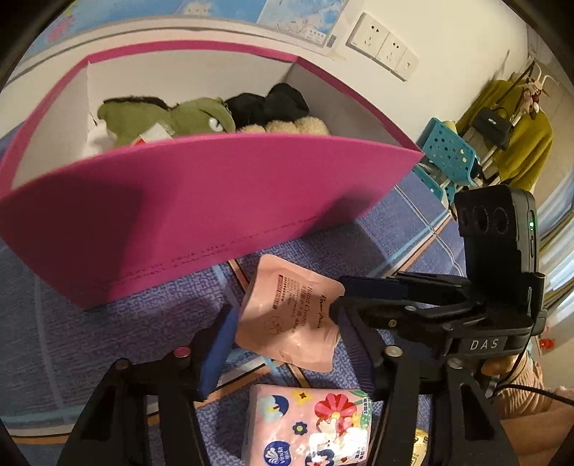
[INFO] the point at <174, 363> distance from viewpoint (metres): 0.066
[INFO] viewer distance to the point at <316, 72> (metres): 0.223
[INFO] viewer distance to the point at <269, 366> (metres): 0.128
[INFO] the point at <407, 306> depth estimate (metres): 0.116
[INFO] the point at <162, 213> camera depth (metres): 0.078
